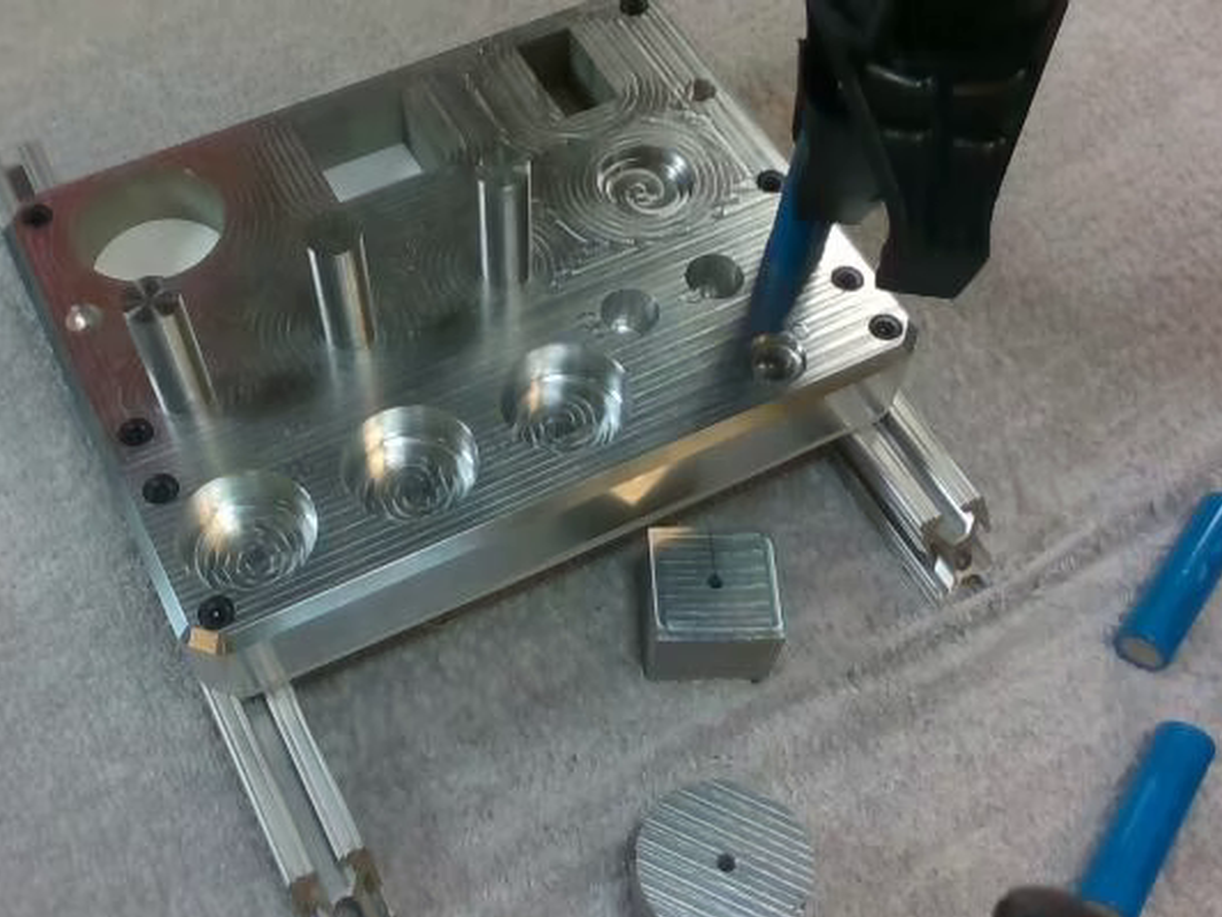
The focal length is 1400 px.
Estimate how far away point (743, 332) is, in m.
0.436
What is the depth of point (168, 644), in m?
0.448
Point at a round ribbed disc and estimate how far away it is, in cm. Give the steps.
Position in the image: (720, 851)
Edges: (635, 879), (811, 879)
Apparent size = 811 - 635 = 176 px
Physical size ≈ 4.8 cm
Depth = focal length * physical size / apparent size = 1400 * 4.8 / 176 = 38.2 cm
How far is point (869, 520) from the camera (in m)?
0.470
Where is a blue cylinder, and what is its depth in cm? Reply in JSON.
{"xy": [1119, 879], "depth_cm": 39.6}
